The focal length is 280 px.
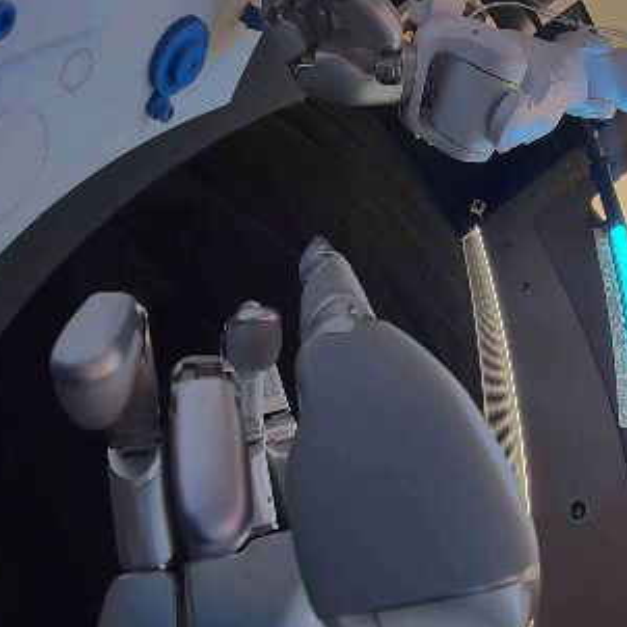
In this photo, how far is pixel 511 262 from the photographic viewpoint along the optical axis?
1747mm

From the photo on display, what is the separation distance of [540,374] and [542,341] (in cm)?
17.9

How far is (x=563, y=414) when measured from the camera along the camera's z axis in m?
0.988

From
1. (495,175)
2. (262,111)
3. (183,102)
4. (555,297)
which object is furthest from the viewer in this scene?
(495,175)

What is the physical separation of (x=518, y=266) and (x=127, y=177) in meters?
2.184

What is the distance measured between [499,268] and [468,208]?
0.610 metres

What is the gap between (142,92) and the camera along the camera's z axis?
193 millimetres

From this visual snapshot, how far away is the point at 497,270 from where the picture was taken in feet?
6.021

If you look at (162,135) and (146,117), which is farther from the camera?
(162,135)

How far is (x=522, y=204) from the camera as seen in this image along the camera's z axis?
1.933 m

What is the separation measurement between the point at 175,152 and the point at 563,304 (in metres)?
1.882

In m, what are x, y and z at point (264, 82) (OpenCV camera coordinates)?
(-0.088, -0.334, 0.445)

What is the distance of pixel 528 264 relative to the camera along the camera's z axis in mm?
1611

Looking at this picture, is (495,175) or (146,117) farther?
(495,175)

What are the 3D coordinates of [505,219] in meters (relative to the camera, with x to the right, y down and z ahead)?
(1.612, -0.697, 2.022)

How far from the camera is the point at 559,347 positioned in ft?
3.824

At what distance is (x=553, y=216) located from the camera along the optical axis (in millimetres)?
1595

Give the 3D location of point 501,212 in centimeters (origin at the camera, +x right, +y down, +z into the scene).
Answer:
(162.7, -76.2, 209.7)

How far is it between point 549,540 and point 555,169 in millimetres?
2330

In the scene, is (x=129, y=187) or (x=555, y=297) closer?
(x=129, y=187)

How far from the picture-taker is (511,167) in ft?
6.592

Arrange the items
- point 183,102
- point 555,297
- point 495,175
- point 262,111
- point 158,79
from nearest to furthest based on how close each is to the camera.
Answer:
point 158,79 → point 183,102 → point 262,111 → point 555,297 → point 495,175

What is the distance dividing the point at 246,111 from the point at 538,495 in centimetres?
154.3
